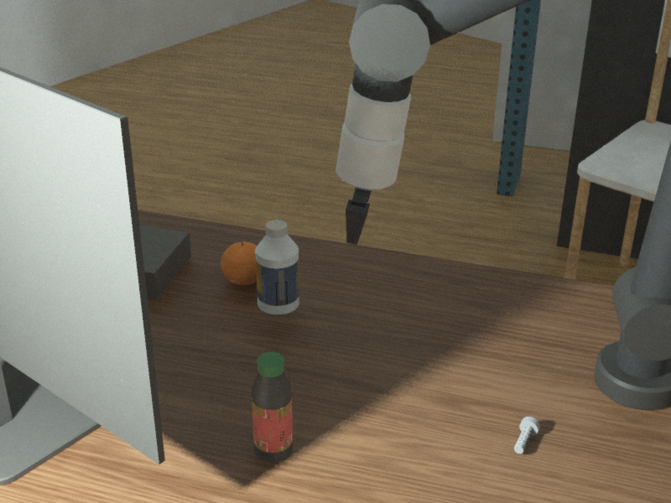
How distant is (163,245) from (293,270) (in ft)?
0.76

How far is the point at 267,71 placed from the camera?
4337mm

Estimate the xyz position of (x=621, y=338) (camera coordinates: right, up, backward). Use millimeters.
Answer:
(363, -110, -1232)

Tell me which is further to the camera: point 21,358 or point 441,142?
point 441,142

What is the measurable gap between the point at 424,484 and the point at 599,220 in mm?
1986

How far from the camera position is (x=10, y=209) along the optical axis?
0.98 metres

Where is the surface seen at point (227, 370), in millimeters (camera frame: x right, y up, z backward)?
(-143, -159, -1291)

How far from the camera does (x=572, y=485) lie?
43.80 inches

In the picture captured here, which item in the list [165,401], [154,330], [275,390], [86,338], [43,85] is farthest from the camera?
[154,330]

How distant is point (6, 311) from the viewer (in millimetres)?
1081

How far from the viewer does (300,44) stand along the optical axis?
183.67 inches

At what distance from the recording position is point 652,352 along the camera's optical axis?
3.903ft

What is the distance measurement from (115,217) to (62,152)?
0.260 ft

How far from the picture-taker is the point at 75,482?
3.645 feet

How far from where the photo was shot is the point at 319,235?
3072 millimetres

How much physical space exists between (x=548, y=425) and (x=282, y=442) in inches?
13.09

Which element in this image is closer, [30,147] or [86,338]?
[30,147]
